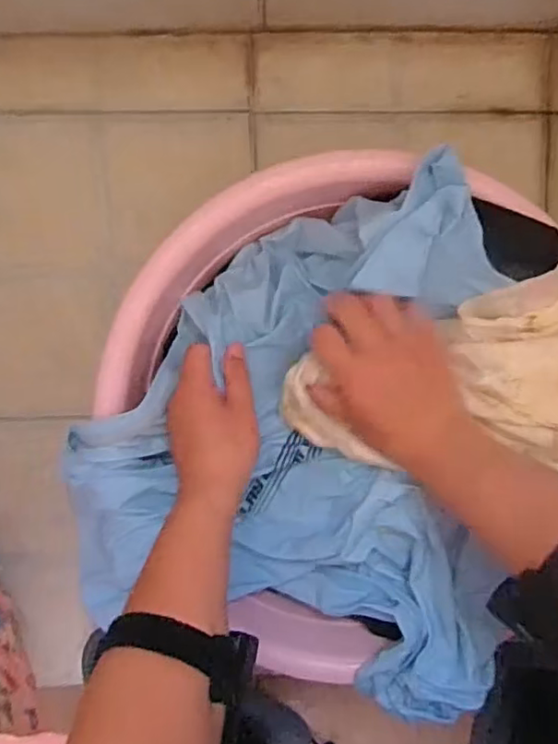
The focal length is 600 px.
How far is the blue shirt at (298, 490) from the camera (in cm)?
47.4
